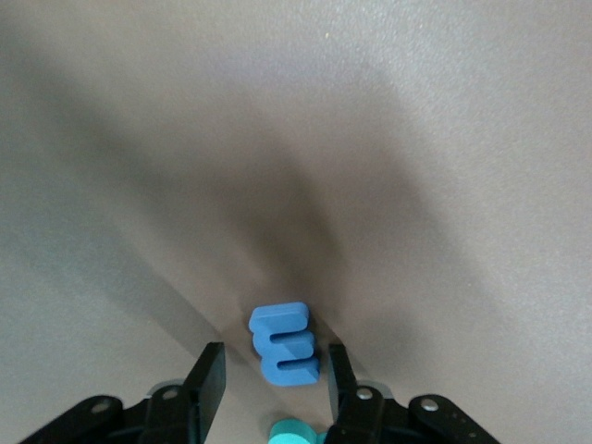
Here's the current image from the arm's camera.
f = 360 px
> camera to the point at (x=439, y=27) distance pls
In cm, please.
about 10.7 cm
> Give the depth of the point at (x=271, y=185) relative to the camera. In cm, please.
about 12.9 cm
> how far away is the point at (x=326, y=105) from the camera in this shot
In cm, please.
about 11.8 cm
> Say how far the point at (x=37, y=202) is from the point at (x=439, y=27). In cm, please.
about 15.6 cm
> Estimate the distance between the camera and the point at (x=221, y=126). In cm, please.
about 12.3 cm
> What's the distance to the point at (x=286, y=333) from the camera position? In cm, please.
about 14.9 cm
